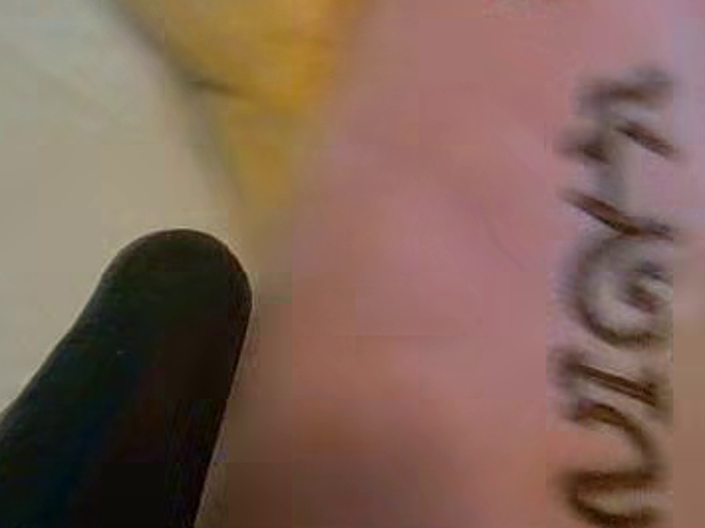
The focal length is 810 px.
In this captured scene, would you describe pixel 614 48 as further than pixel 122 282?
Yes

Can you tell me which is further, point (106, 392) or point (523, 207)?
point (523, 207)

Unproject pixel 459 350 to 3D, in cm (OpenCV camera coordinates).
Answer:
(1.3, 1.1, 10.1)

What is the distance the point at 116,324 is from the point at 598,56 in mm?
76

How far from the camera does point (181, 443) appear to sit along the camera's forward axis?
8.3 cm

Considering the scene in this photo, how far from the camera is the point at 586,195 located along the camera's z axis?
0.336 feet

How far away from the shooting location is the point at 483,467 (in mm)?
93

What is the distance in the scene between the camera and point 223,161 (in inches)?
8.46

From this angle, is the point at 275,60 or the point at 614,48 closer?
the point at 614,48

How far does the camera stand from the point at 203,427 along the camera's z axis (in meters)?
0.090

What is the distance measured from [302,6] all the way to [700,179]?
0.099 m

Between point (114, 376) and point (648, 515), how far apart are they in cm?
5.8

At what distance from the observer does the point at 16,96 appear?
0.202 m

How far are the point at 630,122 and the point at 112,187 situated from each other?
13.3 centimetres

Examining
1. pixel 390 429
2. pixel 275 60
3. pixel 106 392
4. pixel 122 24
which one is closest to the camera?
pixel 106 392

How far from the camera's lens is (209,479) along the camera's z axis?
0.087 m

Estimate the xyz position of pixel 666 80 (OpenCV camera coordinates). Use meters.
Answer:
(0.044, -0.026, 0.109)

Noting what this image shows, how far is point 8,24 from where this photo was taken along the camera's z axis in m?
0.211

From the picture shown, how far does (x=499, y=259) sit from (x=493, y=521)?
0.033 m

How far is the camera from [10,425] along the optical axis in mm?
68

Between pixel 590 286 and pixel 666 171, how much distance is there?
0.020m

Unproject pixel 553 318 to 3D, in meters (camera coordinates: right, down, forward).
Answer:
(0.025, 0.007, 0.099)

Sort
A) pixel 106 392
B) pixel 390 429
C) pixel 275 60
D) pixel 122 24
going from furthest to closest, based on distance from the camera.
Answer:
1. pixel 122 24
2. pixel 275 60
3. pixel 390 429
4. pixel 106 392
